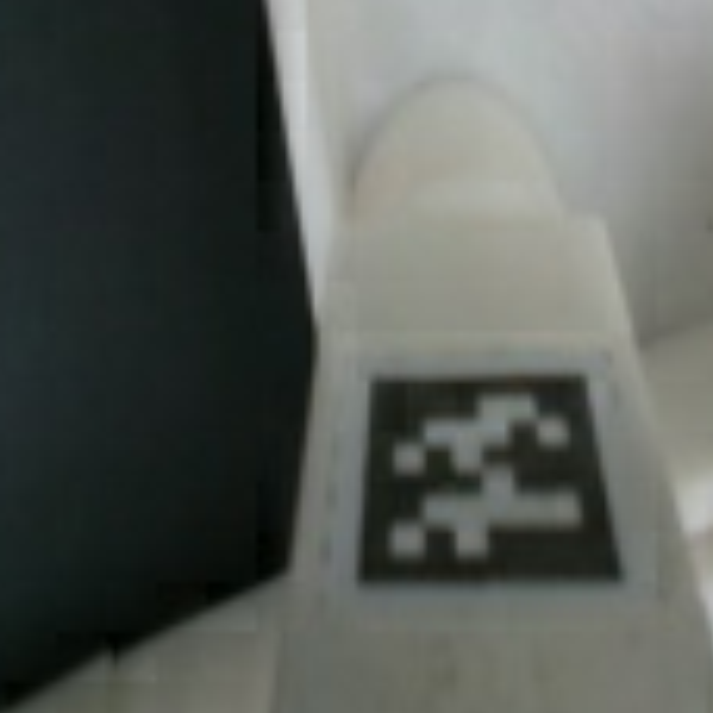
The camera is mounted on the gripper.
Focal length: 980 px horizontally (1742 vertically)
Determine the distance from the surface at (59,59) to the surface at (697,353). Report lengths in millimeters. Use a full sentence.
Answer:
The direct distance between the surface at (59,59) and the surface at (697,353) works out to 93 millimeters.
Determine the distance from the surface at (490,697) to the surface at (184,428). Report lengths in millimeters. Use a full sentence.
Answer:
The direct distance between the surface at (490,697) and the surface at (184,428) works out to 92 millimeters.
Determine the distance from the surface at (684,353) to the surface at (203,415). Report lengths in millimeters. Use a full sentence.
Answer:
The direct distance between the surface at (684,353) and the surface at (203,415) works out to 72 millimeters.
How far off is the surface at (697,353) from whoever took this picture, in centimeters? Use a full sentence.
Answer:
Seen from the camera, the surface at (697,353) lies at a depth of 14.1 centimeters.
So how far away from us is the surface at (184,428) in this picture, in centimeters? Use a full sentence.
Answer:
The surface at (184,428) is at a depth of 15.1 centimeters.
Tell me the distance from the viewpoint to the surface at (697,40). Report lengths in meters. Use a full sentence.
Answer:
The camera sees the surface at (697,40) at a depth of 0.136 meters.
